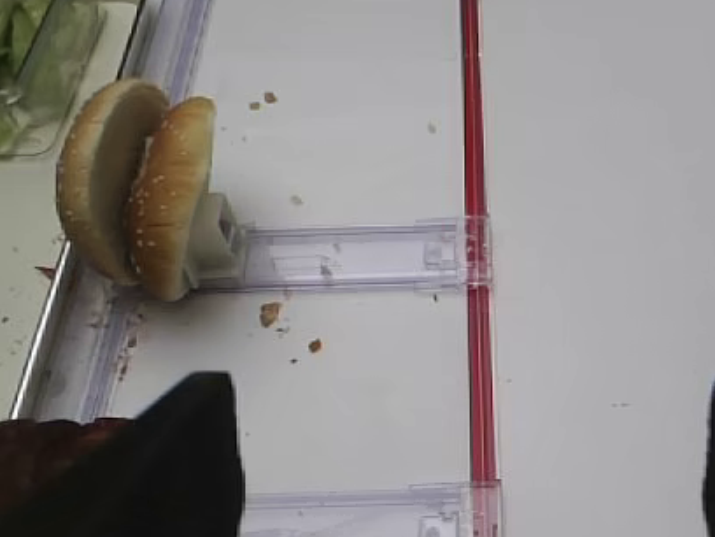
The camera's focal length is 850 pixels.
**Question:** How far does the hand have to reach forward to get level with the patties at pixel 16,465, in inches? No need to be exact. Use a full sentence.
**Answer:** The approach depth from the fingertips to the patties at pixel 16,465 is about 5 inches.

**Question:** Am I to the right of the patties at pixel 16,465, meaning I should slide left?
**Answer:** Yes

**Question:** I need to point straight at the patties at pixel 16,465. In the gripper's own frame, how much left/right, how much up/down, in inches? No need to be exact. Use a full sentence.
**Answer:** To line the gripper up with the patties at pixel 16,465 in its own frame, it should move 6 inches left and 5 inches down.

